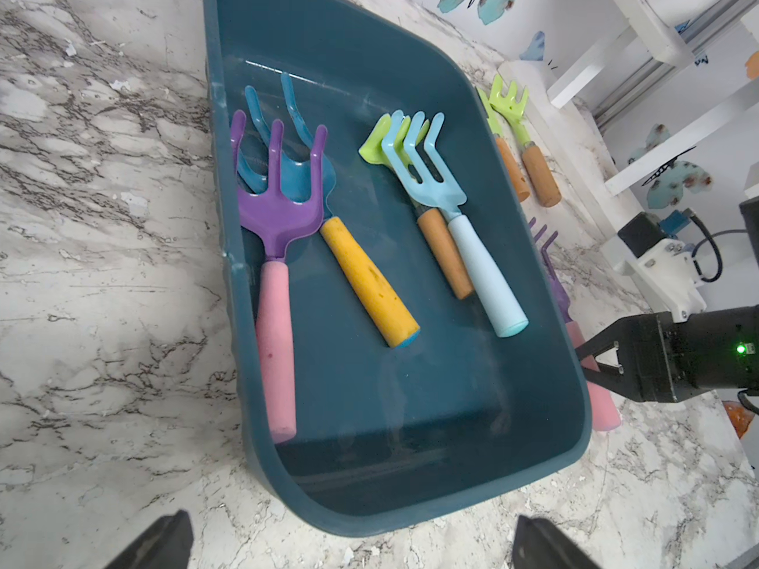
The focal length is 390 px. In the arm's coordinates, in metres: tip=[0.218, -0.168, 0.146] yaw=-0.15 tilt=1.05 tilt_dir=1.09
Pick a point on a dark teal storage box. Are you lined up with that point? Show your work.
Dark teal storage box: pixel (432, 426)
Going straight down, the gripper lands at: (218, 534)
Gap right in the picture ≈ 0.143 m
Gap up in the picture ≈ 0.065 m
Picture right, in the arm's axes = (cos(yaw), sin(yaw)) = (cos(-0.15), sin(-0.15)) = (0.989, -0.149)
Picture up, in the arm's axes = (-sin(yaw), cos(yaw)) = (0.149, 0.989)
Move = gap right × picture right + gap up × picture up = 0.143 × (0.989, -0.149) + 0.065 × (0.149, 0.989) = (0.151, 0.043) m
Goal = tip + move = (0.218, -0.168) + (0.151, 0.043) = (0.369, -0.125) m
Length of the move = √(0.151² + 0.043²) = 0.157 m
Lined up (within 0.02 m)? 0.157 ≥ 0.02, so no
